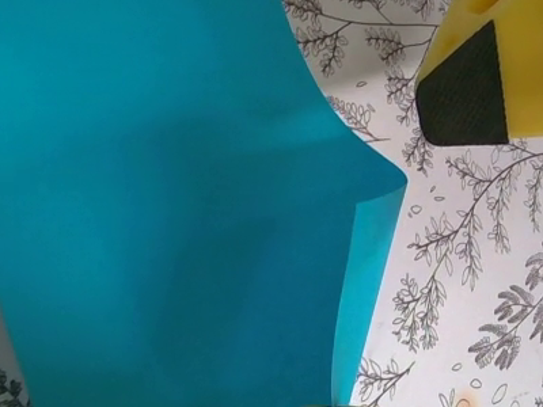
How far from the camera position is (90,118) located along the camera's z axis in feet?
0.396

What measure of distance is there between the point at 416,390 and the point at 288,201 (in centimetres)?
7.3

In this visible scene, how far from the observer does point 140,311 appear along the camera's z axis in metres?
0.116

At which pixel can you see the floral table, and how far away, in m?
[494, 281], 0.194 m

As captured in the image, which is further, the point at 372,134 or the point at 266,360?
the point at 372,134

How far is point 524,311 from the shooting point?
0.202m

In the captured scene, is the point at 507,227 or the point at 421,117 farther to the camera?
the point at 507,227

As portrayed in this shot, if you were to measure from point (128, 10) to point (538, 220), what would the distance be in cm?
18.3

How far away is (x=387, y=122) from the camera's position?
17.6 centimetres

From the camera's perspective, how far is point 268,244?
13.6cm

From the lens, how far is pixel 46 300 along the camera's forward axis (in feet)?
0.350

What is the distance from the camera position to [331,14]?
17.1 cm

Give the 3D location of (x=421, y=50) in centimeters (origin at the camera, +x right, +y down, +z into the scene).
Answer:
(5.6, -5.6, 19.5)

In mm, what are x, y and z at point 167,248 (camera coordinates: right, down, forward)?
(-24, 11, 124)

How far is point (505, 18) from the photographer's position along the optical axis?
10.8 cm

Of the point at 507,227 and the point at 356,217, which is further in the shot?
the point at 507,227

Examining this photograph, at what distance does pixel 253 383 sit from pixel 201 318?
2.0 cm

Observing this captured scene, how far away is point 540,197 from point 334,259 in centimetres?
13.3
